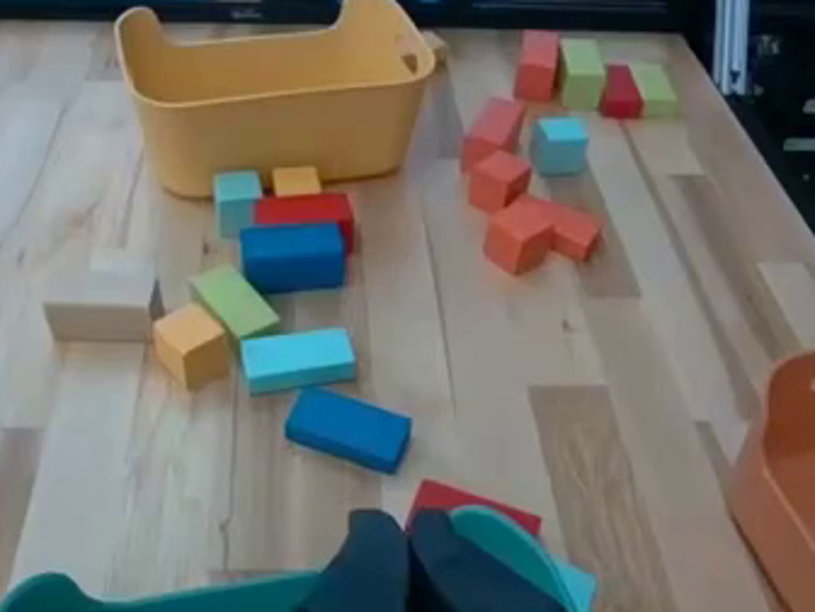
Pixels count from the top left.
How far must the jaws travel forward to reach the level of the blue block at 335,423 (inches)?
Still 11.1 inches.
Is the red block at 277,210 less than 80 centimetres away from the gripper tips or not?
yes
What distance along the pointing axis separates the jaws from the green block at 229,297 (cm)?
36.1 centimetres ahead.
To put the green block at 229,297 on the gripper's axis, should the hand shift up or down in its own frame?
You'd move down.
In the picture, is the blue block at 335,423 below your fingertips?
No.
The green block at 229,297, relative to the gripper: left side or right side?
For the green block at 229,297, it's left.
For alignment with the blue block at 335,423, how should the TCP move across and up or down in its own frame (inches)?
It's 0.2 inches to the left and 3.4 inches down.
